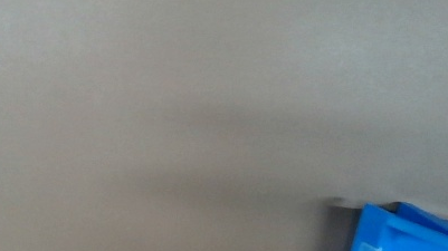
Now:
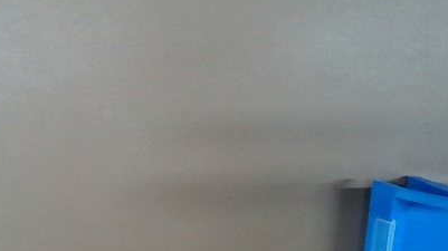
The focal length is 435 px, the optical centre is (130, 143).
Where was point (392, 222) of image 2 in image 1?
[378, 249]
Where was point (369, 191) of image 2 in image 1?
[358, 213]
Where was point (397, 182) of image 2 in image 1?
[388, 207]
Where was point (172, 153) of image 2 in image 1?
[160, 147]
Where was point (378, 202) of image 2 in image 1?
[366, 226]
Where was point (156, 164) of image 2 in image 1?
[142, 156]
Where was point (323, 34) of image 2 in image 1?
[337, 41]
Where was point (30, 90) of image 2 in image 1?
[17, 60]
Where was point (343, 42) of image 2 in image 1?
[357, 54]
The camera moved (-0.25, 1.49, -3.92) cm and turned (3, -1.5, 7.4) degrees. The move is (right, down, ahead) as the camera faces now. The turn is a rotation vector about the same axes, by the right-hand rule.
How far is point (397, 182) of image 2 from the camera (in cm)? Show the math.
Same point in image 1: (388, 207)
Lens distortion: small
With the camera's turn undone = (388, 207) rotated by (-3, 1.5, -7.4) degrees = (413, 196)
Disparity in x = 413 − 397 = 16 px
Pixels from centre = 413 − 130 = 283 px
Depth = (focal length × move right − pixels from centre × move ahead) ÷ disparity = (435 × (-0.25) − 283 × (-3.92)) ÷ 16 = (-108.75 − (-1109.36)) ÷ 16 = 1000.61 ÷ 16 = 62.5 cm
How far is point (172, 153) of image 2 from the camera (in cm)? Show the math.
Same point in image 1: (160, 147)
Lens distortion: small
With the camera's turn undone = (160, 147) rotated by (-3, 1.5, -7.4) degrees = (173, 165)
Disparity in y = 165 − 153 = 12 px
Pixels from centre = 165 − 143 = 22 px
Depth = (focal length × move down − pixels from centre × move ahead) ÷ disparity = (435 × 1.49 − 22 × (-3.92)) ÷ 12 = (648.15 − (-86.24)) ÷ 12 = 734.39 ÷ 12 = 61.2 cm
